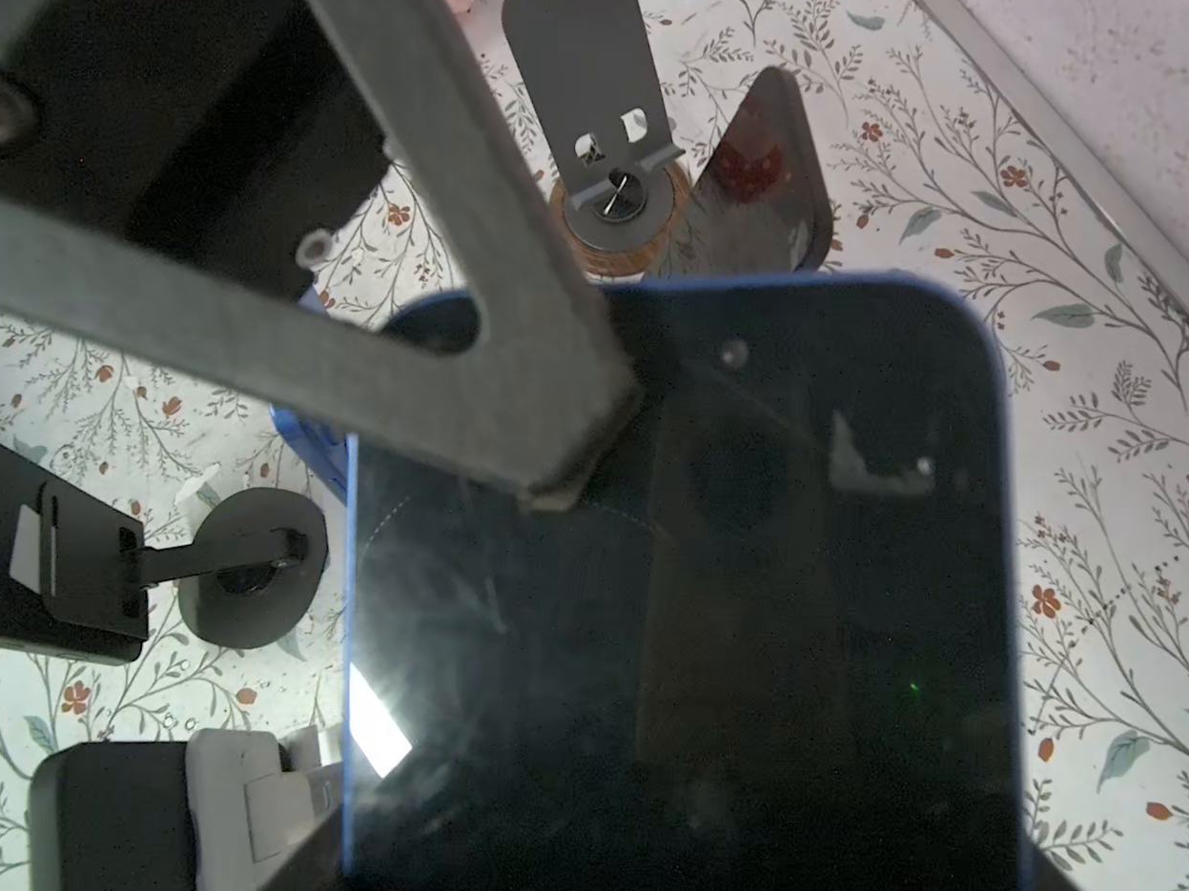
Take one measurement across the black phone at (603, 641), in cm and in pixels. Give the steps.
Actual span: about 6.7 cm
Edge pixels: (349, 641), (1013, 641)
Span in the image = 1013 - 349 = 664 px
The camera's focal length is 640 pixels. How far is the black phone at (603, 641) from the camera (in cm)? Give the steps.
Depth = focal length * actual span / span in the image = 640 * 6.7 / 664 = 6.5 cm
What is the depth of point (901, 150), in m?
0.415
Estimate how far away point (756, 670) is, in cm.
6.3
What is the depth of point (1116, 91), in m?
0.400
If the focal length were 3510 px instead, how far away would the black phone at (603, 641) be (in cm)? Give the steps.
Depth = focal length * actual span / span in the image = 3510 * 6.7 / 664 = 35.4 cm
